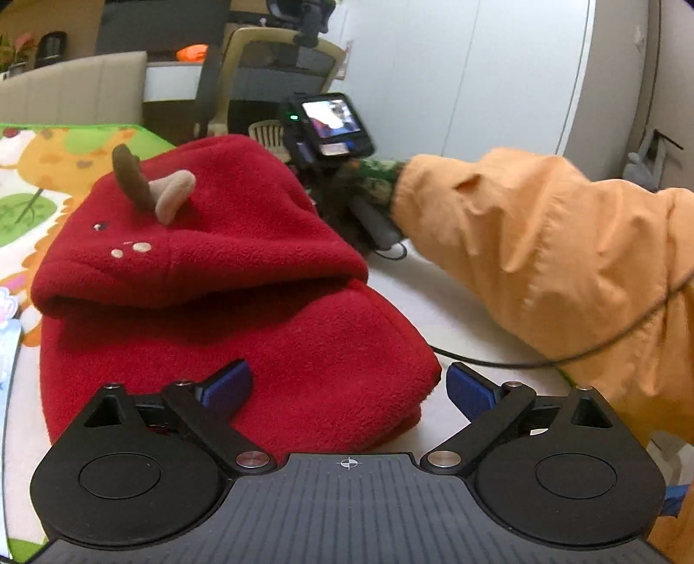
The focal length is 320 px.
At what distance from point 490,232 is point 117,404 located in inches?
9.69

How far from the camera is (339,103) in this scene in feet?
1.012

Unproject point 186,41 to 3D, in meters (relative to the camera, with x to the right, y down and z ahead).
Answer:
(-0.792, -1.206, 1.098)

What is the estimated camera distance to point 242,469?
5.8 cm

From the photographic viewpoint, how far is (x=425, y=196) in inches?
10.52

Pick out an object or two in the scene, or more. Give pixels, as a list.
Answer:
- cartoon play mat (39, 182)
- red fleece hooded garment (226, 295)

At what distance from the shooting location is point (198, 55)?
105.7 centimetres

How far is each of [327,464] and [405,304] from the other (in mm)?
254

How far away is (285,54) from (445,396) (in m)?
1.090

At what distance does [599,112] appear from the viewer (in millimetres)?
578

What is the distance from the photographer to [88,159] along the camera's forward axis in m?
0.451

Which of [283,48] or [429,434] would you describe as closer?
[429,434]

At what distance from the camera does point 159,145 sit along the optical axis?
1.968ft

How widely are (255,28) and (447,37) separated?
1.963 feet

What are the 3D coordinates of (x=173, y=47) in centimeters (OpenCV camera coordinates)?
(-85.2, -117.1, 108.0)

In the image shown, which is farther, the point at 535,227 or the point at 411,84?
the point at 411,84

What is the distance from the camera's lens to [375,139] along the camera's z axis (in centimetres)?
120.3

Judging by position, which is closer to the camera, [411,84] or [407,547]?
[407,547]
